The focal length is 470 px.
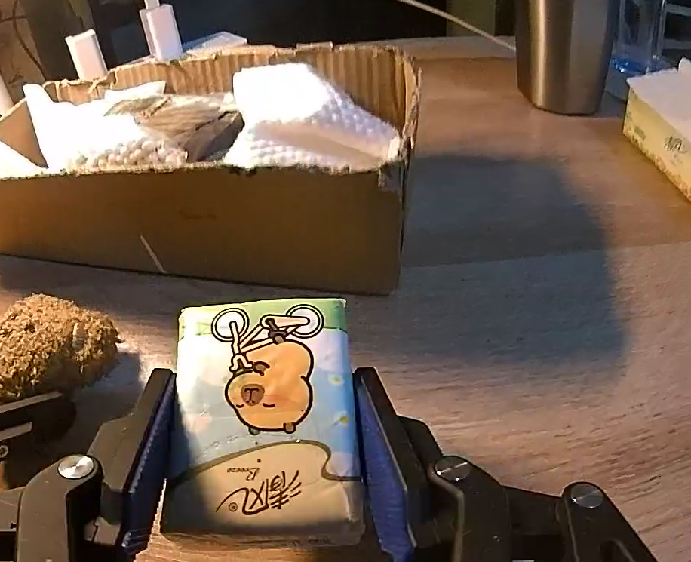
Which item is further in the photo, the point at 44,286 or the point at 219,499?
the point at 44,286

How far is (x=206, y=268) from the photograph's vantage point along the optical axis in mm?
203

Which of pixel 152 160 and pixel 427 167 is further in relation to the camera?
pixel 427 167

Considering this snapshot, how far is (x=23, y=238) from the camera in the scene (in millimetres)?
214

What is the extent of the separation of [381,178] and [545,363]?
0.096m

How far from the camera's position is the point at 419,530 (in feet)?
0.232

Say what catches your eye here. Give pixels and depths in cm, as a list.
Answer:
- steel tumbler (563,5): 24.9 cm
- tissue pack (265,406): 10.5 cm
- plush toy (40,348): 14.7 cm

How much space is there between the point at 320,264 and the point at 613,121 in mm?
272

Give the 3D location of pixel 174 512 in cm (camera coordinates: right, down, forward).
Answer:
(-3.5, 5.2, 8.8)

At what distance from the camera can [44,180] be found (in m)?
0.167

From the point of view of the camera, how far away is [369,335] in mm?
185

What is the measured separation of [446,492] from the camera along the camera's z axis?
3.03 inches

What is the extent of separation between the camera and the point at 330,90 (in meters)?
0.179

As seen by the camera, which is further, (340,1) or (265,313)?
(340,1)

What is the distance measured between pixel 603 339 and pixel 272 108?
16.9cm

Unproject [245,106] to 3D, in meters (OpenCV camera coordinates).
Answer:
(-0.049, -0.089, 0.221)

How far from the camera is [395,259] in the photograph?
18.0cm

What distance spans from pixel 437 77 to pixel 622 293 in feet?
0.853
